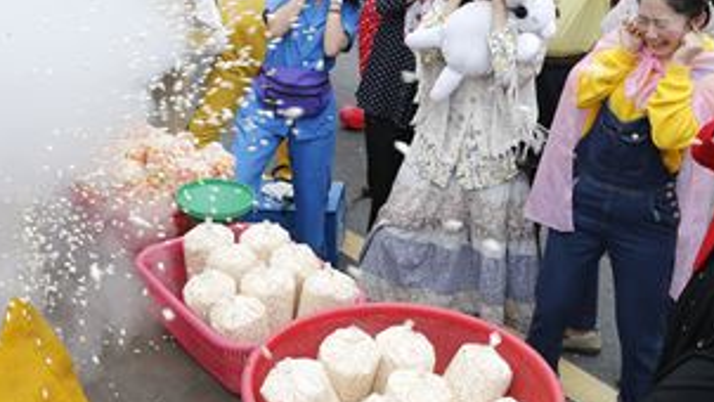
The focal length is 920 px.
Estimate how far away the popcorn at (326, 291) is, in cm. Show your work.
Opposite edges: (296, 313), (362, 294)
True span ≈ 16.7 cm
Span in the image = √((362 − 296)² + (313 − 294)²) = 69 px
Distance = focal length × true span / span in the image = 920 × 16.7 / 69 = 222.7 cm
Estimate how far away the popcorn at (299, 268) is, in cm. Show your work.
Opposite edges: (278, 248), (312, 274)
True span ≈ 11.0 cm
Span in the image = √((312 − 278)² + (274 − 248)²) = 43 px
Distance = focal length × true span / span in the image = 920 × 11.0 / 43 = 235.3 cm
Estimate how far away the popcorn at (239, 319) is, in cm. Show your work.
Opposite edges: (209, 319), (268, 319)
True span ≈ 13.7 cm
Span in the image = 268 − 209 = 59 px
Distance = focal length × true span / span in the image = 920 × 13.7 / 59 = 213.6 cm
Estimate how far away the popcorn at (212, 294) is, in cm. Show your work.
Opposite edges: (225, 272), (189, 309)
True span ≈ 12.5 cm
Span in the image = √((225 − 189)² + (309 − 272)²) = 52 px
Distance = focal length × true span / span in the image = 920 × 12.5 / 52 = 221.2 cm
